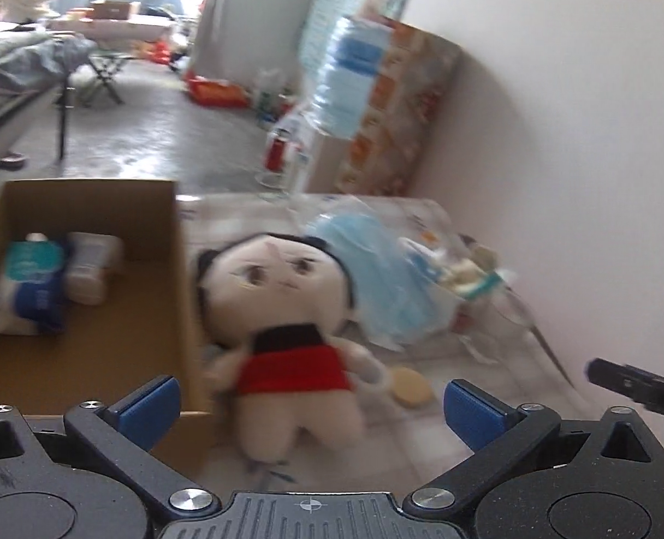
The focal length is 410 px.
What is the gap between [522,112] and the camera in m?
0.84

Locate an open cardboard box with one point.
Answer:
[181,275]

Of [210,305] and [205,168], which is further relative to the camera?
[205,168]

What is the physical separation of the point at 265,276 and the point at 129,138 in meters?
1.71

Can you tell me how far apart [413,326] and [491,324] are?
0.383ft

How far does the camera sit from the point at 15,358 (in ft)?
0.98

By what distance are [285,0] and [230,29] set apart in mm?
401

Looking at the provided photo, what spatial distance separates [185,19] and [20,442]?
366.1 centimetres

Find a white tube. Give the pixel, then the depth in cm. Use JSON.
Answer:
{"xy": [90, 269], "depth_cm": 36.3}

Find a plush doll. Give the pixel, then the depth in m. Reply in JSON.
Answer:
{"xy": [290, 318], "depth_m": 0.328}

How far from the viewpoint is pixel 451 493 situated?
6.2 centimetres

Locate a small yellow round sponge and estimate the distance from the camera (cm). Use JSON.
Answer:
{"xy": [413, 389], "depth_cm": 41.4}

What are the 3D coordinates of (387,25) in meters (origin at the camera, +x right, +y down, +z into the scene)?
(0.177, -0.747, 1.092)

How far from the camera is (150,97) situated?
2.21 meters

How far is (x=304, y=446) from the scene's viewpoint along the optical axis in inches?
12.72

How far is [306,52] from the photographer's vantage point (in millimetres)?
2239

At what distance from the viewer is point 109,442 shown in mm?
71

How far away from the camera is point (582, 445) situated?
0.07 meters

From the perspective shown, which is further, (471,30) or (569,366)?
(471,30)

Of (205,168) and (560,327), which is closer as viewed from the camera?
(560,327)

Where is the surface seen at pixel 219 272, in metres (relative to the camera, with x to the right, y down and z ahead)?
(-0.098, 0.002, 0.351)
